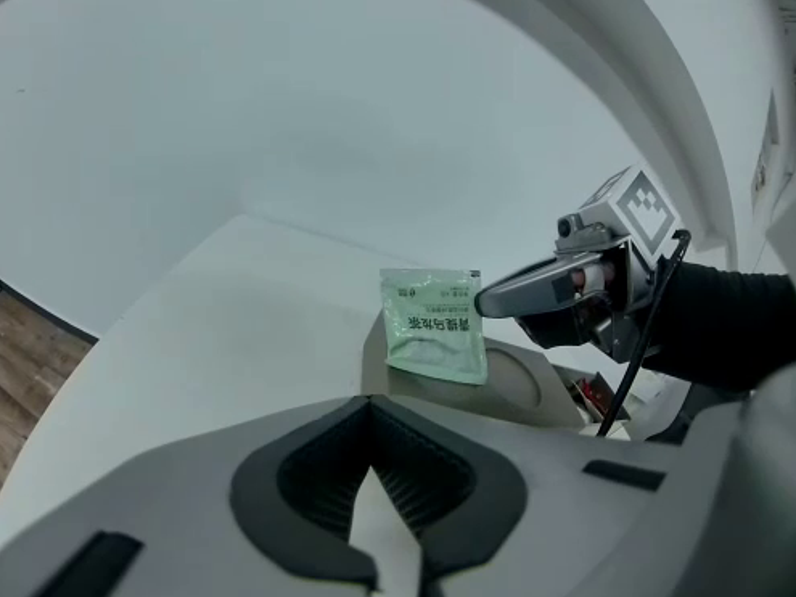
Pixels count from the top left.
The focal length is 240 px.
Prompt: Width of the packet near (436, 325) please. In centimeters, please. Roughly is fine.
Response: 8 centimeters

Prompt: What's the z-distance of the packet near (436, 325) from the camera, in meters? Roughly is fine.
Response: 0.19 meters

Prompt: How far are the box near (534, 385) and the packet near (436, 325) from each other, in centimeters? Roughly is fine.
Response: 16 centimeters

